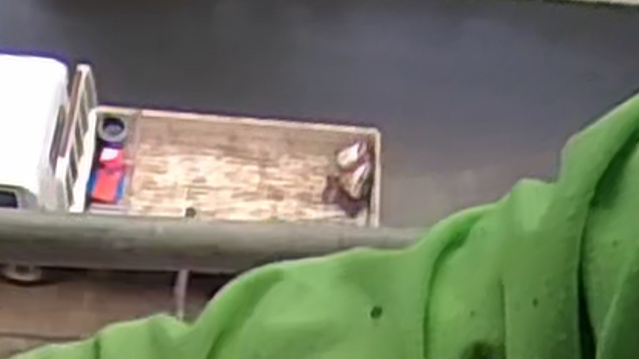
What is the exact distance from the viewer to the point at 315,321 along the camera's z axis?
27.7 centimetres

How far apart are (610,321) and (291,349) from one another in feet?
0.260

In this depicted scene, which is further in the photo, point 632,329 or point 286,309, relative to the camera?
point 286,309

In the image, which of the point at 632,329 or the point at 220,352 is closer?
the point at 632,329

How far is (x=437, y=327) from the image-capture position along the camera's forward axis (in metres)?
0.255

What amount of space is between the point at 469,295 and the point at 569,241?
0.092ft

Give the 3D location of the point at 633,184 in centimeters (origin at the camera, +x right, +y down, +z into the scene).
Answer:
(6.9, 0.1, 24.9)

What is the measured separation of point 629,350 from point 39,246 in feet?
2.534

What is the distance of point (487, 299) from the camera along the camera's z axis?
25.5 cm

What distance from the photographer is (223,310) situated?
28.8 centimetres

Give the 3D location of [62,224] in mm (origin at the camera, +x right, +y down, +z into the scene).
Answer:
(-215, 38, 923)

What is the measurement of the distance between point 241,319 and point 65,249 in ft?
2.219

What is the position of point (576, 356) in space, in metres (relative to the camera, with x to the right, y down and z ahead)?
(0.054, 0.037, 0.236)

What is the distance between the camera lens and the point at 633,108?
10.48 inches

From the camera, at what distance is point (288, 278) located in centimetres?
30.0

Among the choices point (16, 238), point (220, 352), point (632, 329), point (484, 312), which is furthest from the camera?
point (16, 238)

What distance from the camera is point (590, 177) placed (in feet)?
0.842

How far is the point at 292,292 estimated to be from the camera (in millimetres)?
294

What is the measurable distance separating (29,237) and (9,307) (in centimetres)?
23.6

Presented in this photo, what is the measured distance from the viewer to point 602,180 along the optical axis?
25.6cm

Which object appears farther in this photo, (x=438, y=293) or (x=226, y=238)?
(x=226, y=238)

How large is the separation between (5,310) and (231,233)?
0.335 metres

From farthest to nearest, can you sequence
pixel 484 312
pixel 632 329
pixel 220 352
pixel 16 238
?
pixel 16 238
pixel 220 352
pixel 484 312
pixel 632 329
